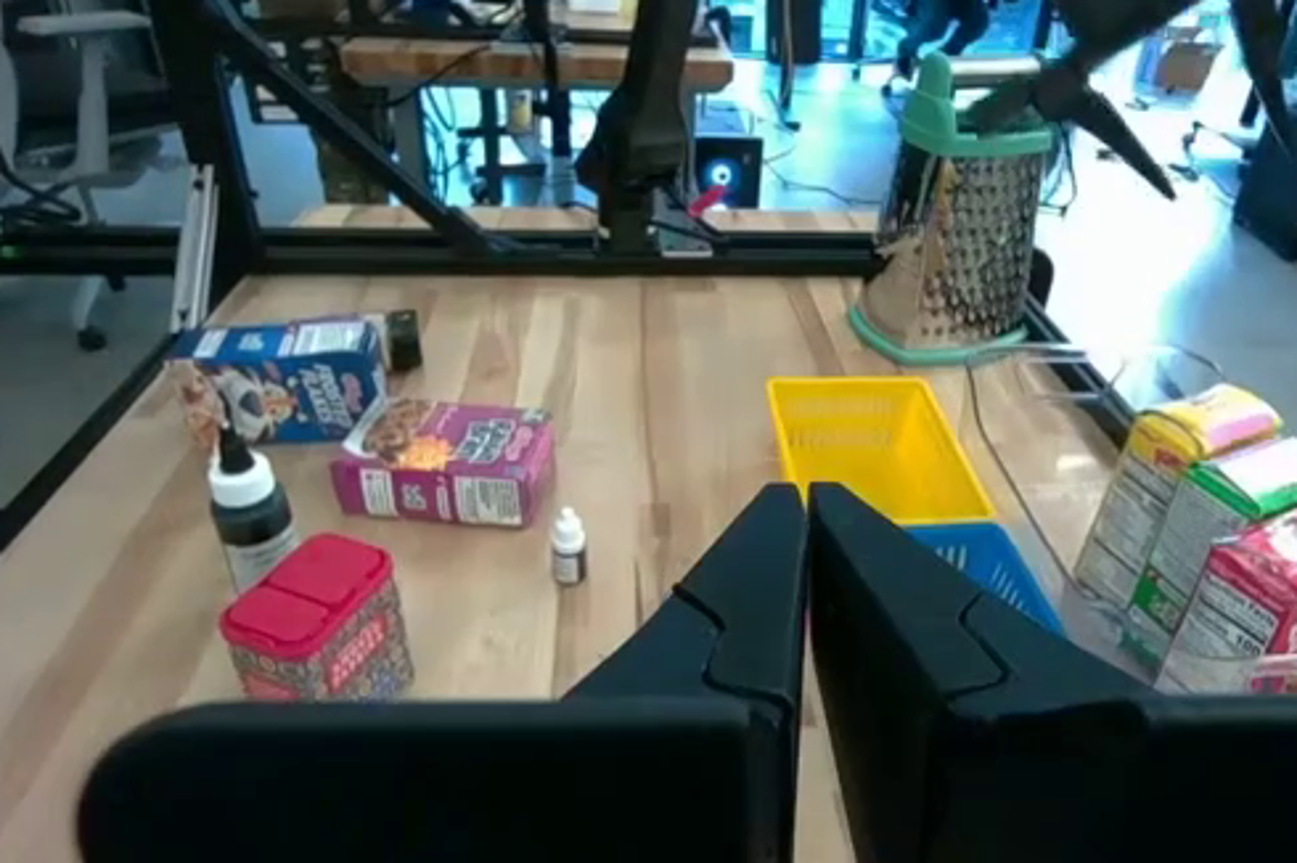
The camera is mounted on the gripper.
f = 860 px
In this shot, the vertical image direction of the red carton @ (1287, 596) with respect to the pink carton @ (446, 461) is down.
The move from the blue box @ (295, 374) to the pink carton @ (446, 461) in camera left/right, up/down and forward/back is 4 inches right, 2 inches down and 2 inches back.
In this photo, the way the blue box @ (295, 374) must go, left or right, to reach the green cereal carton @ (1253, 483) is right.
